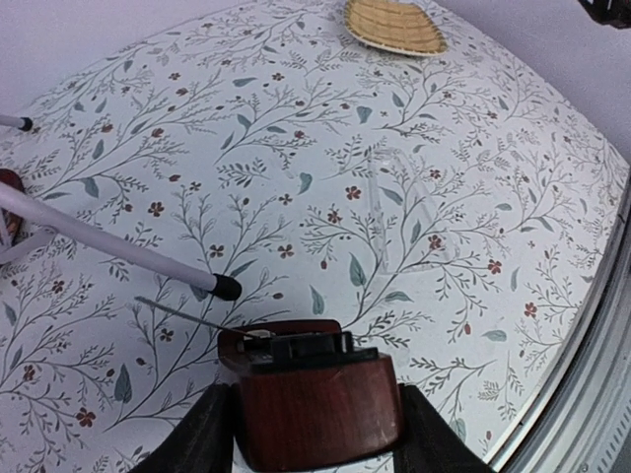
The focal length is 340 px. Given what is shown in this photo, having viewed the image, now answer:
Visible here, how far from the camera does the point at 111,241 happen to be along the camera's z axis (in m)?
0.190

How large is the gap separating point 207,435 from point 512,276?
0.340m

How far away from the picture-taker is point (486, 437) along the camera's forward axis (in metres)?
0.236

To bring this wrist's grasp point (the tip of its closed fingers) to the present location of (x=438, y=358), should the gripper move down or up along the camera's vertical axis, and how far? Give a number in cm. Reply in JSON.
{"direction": "down", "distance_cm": 5.9}

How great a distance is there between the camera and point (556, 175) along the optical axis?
0.392 m

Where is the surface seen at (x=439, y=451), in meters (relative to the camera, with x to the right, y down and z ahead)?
(0.027, 0.047, 0.058)

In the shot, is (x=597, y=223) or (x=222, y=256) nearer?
(x=222, y=256)

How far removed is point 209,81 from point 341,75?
0.583 feet

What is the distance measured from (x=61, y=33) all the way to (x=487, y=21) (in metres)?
0.826

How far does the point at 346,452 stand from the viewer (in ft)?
0.217

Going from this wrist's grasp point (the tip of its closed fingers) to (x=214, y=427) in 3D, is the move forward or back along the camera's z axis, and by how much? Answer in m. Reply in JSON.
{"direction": "back", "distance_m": 0.019}

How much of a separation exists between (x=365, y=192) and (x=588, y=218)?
13.33 inches

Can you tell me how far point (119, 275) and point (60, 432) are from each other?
0.522 ft

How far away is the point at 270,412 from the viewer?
6.8cm

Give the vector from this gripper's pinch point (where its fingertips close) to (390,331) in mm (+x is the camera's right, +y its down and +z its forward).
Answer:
(67, 34, 183)

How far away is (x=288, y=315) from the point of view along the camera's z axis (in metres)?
0.274

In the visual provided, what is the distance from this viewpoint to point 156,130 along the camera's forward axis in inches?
13.85

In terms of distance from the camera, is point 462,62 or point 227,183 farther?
point 462,62

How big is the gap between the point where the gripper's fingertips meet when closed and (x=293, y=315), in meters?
0.183

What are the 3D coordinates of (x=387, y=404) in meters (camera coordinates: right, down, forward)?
(0.018, 0.041, 0.072)

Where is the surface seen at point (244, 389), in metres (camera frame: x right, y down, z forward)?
(-0.016, 0.037, 0.072)

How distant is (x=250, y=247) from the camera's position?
29.9 centimetres

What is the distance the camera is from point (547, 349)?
0.911ft

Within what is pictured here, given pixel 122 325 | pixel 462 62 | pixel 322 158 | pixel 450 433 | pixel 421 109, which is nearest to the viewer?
pixel 450 433

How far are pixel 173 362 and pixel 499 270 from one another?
12.74 inches

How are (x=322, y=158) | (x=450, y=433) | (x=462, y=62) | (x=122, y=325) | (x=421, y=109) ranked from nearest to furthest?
1. (x=450, y=433)
2. (x=122, y=325)
3. (x=322, y=158)
4. (x=421, y=109)
5. (x=462, y=62)
